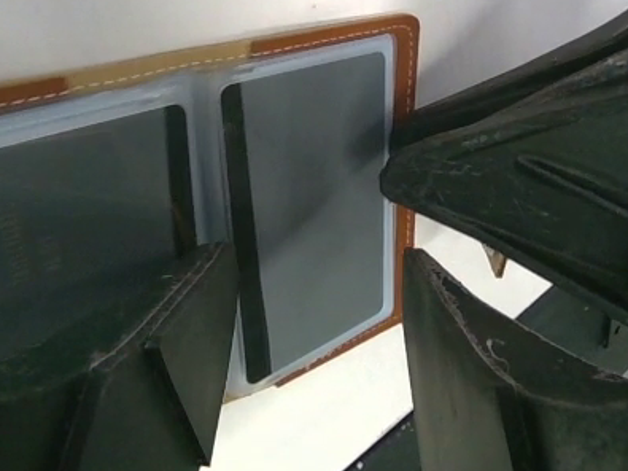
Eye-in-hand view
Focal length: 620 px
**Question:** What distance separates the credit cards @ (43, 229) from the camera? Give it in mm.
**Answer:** About 127 mm

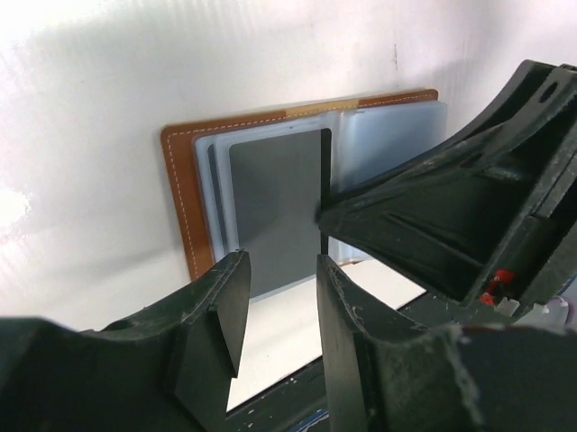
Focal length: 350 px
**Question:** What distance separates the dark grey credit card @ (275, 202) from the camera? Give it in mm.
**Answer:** About 177 mm

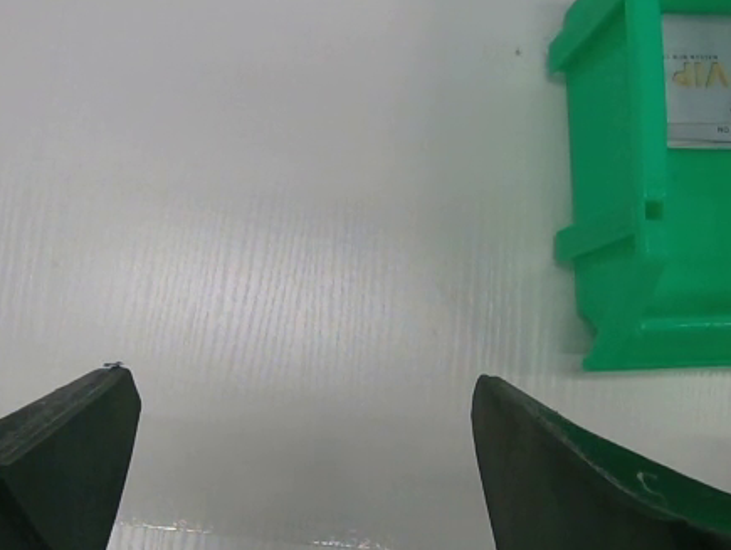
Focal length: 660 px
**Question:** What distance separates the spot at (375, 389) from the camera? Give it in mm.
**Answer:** About 293 mm

